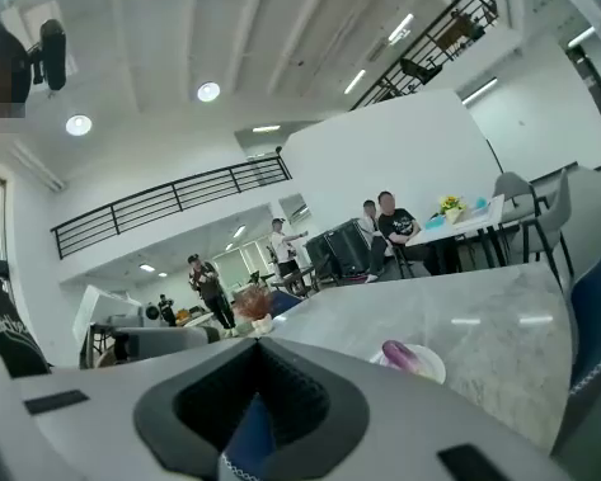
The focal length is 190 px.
Question: how about the point at <350, 174>, is it farther than 1.7 meters from the camera
Return a boolean.
Answer: True

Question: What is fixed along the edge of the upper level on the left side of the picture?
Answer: A black metal railing

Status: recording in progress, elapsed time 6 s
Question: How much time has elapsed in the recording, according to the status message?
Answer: The elapsed recording time is 6 s.

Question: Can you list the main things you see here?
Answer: I can see several people, tables, chairs, a purple eggplant-like item on a plate, flowers, black cases, railings and ceiling lights.

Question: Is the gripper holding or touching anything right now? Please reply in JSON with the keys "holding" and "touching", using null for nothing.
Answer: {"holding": null, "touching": null}

Question: How far from the eggplant seen at <399, 353> is the point at <317, 79>? Answer in metres.
Answer: 8.56 meters.

Question: I wonder if the point at <165, 156> is further away from the camera than the point at <113, 185>. Return a boolean.
Answer: True

Question: How far away from the viewer does the eggplant seen at <399, 353> sit? Answer in metres.
Answer: 0.40 meters.

